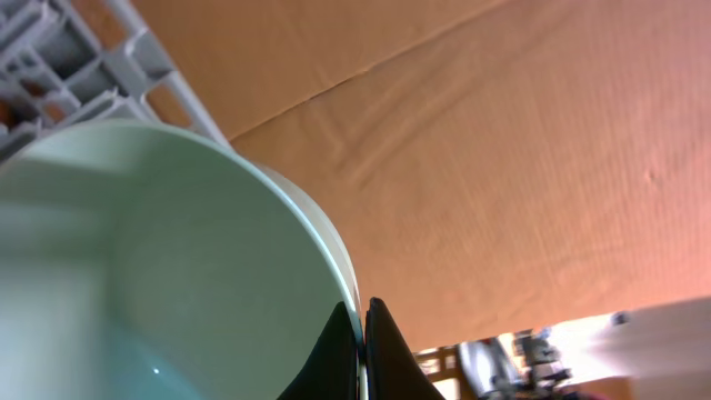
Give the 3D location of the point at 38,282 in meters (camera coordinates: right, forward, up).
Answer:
(-0.108, 0.123, -0.029)

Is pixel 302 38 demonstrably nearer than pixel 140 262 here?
No

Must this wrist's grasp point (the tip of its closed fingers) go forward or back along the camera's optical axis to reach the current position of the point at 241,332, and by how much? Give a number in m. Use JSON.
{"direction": "forward", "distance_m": 0.045}

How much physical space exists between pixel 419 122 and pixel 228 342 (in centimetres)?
26.3

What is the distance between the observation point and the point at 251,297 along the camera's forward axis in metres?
0.14

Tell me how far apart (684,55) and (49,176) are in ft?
1.34

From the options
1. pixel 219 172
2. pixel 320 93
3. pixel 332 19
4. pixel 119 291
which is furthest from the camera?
pixel 320 93

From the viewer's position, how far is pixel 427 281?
459 millimetres

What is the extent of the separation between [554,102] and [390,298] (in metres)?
0.30

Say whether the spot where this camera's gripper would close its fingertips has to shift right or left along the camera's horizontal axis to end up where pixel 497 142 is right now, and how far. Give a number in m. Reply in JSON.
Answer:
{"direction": "right", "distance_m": 0.138}

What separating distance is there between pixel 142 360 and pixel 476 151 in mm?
311

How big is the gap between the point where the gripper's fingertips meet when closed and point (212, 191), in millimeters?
67

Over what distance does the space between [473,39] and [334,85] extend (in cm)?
12.5

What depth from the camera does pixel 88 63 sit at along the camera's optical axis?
0.25 meters

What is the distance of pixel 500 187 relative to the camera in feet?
1.21

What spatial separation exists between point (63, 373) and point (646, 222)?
475 millimetres

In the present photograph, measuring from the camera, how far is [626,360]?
99.66 inches

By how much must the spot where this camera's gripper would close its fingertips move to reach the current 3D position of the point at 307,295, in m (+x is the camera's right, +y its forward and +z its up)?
(-0.016, 0.032, 0.001)

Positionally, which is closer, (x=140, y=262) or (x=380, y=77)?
(x=140, y=262)

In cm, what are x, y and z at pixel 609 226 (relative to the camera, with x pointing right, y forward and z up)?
(27.1, 37.7, -2.9)

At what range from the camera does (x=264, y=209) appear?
0.399 feet

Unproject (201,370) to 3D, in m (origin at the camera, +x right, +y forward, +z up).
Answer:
(-0.061, 0.144, -0.069)

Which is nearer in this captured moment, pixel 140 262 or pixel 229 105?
pixel 140 262

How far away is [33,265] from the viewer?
0.399 feet

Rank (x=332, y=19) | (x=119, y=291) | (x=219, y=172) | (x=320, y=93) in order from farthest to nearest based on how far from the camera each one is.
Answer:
(x=320, y=93) → (x=332, y=19) → (x=119, y=291) → (x=219, y=172)

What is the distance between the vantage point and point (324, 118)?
0.35m

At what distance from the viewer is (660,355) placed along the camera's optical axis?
8.096ft
